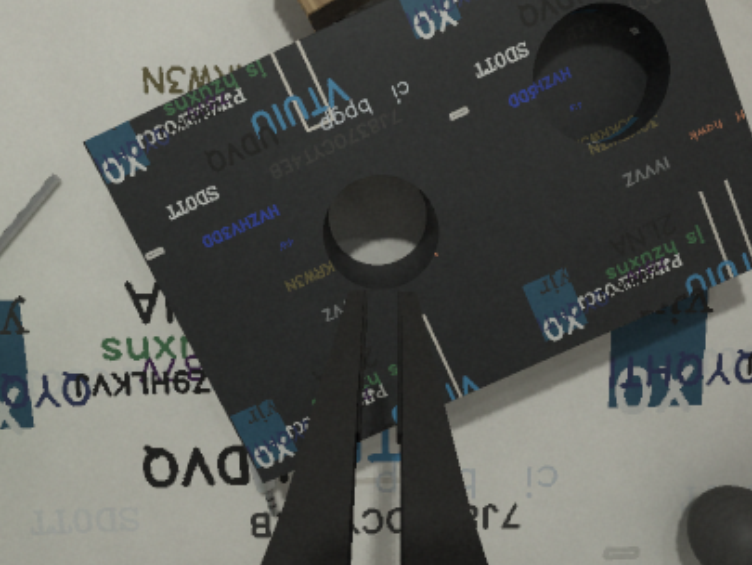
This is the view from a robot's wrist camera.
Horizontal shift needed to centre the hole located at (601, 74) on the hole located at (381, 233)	92 mm
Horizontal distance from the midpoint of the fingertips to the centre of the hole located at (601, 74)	96 mm
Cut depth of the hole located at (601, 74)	17 mm
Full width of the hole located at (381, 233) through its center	41 mm
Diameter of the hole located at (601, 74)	47 mm
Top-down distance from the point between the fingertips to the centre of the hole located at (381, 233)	5 mm
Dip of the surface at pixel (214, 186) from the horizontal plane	0 deg
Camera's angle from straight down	14 deg
